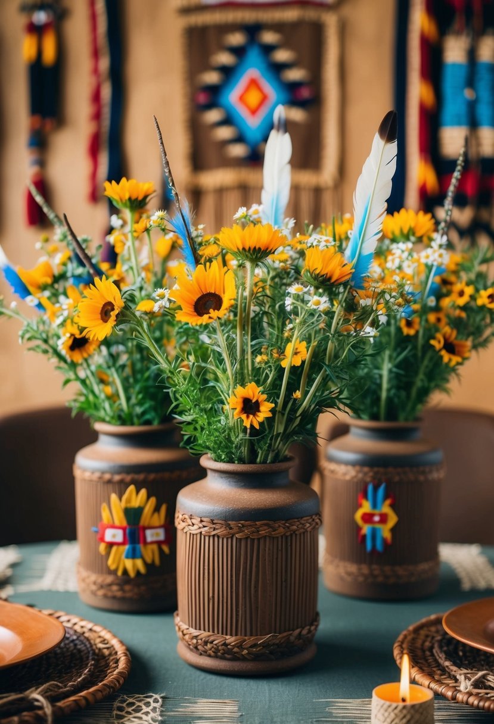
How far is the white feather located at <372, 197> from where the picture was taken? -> About 1185 mm from the camera.
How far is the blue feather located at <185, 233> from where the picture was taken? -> About 1169 mm from the camera.
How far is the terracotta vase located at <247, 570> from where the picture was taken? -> About 1177 mm from the camera.
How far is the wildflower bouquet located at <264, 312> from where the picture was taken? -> About 1243 mm from the camera.
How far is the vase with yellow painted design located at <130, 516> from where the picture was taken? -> About 1350 mm from the camera.
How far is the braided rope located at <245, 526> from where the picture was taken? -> About 1172 mm from the camera.
